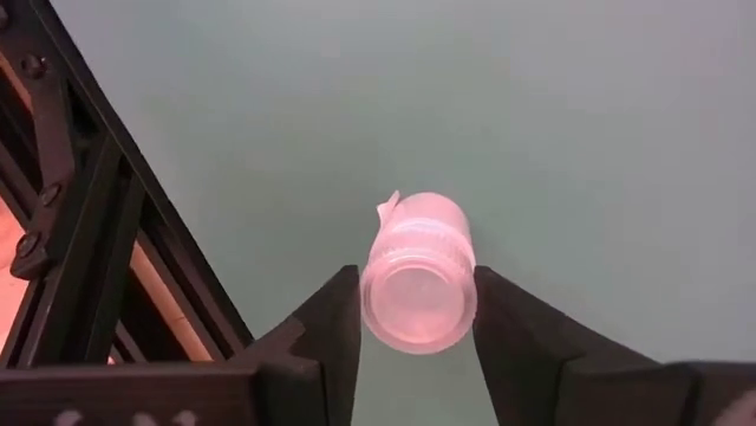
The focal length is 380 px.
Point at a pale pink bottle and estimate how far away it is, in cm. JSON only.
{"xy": [418, 275], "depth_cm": 9.9}
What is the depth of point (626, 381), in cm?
4.6
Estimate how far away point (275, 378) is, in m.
0.041
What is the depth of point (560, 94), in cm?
13.7
